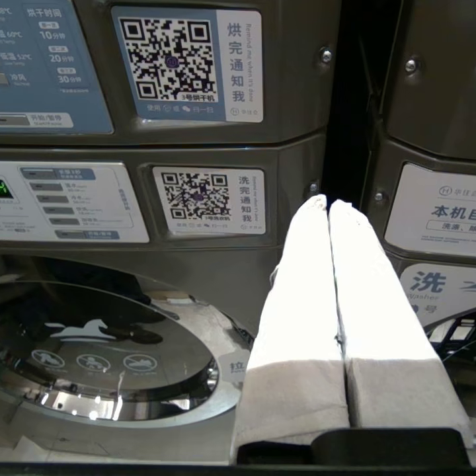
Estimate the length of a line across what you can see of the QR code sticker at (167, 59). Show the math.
Actual size ≈ 6.1 cm
Endpoints: (128, 59), (215, 59)
Apparent size = 215 - 128 = 87 px
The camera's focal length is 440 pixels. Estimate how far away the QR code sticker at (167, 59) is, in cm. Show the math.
Distance = focal length * actual size / apparent size = 440 * 6.1 / 87 = 30.9 cm
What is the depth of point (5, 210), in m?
0.419
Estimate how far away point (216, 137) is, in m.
0.357
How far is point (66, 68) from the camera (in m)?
0.309
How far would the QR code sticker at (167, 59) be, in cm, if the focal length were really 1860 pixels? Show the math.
Distance = focal length * actual size / apparent size = 1860 * 6.1 / 87 = 130.4 cm
